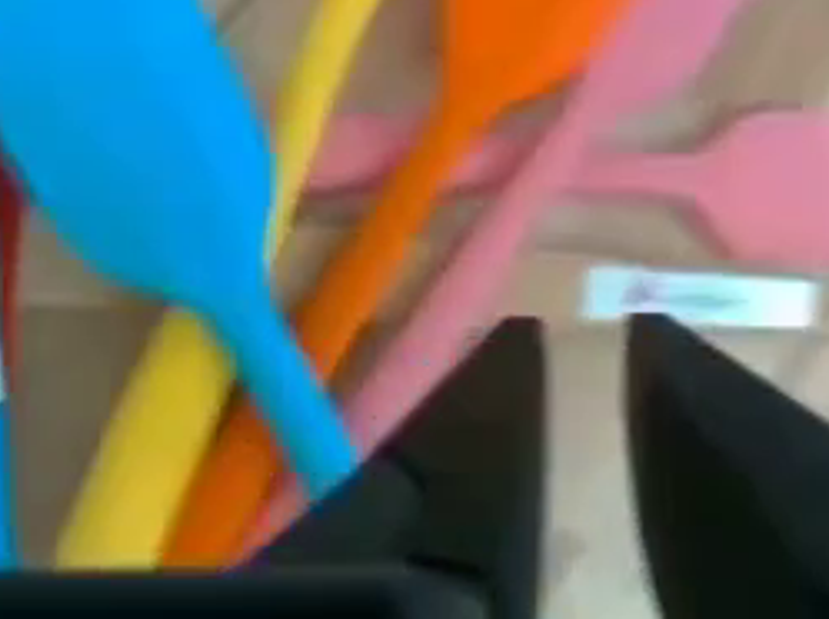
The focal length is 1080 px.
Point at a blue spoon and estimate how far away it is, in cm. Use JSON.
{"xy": [108, 81], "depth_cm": 17.2}
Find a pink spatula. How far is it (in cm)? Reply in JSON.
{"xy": [664, 38], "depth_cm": 24.6}
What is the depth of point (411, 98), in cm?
22.7
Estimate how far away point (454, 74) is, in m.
0.217
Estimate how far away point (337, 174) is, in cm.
21.3
